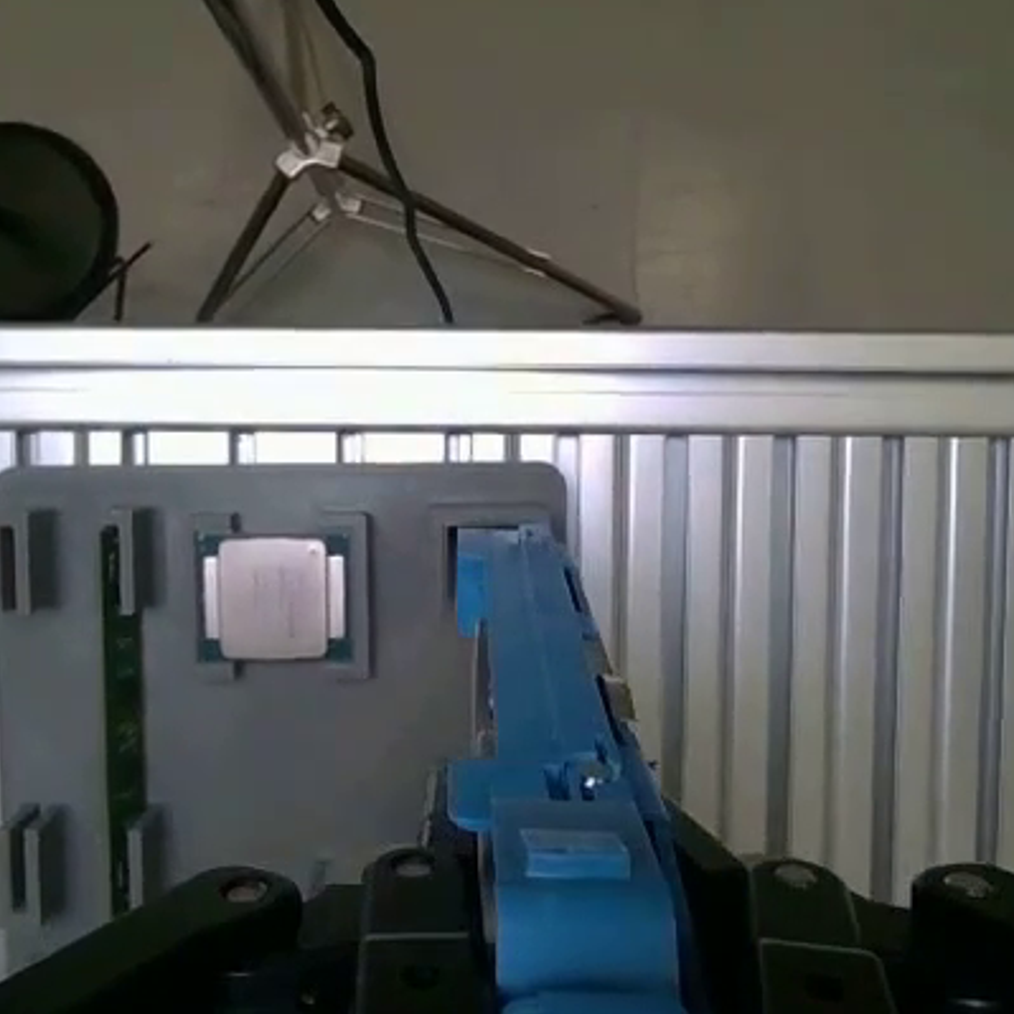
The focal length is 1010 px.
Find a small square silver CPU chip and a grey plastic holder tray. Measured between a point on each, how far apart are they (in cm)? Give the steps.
Small square silver CPU chip: pixel (268, 583), depth: about 35.5 cm
Grey plastic holder tray: pixel (290, 768), depth: about 36.4 cm
Offset in the image plane: about 6.8 cm
Depth offset = 36.4 - 35.5 = 0.9 cm
Total distance = sqrt(offset in the image plane^2 + depth offset^2) = sqrt(6.8^2 + 0.9^2) = 6.9 cm
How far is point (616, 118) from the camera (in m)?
1.177
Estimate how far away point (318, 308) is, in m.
1.129
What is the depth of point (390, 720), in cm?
36.5
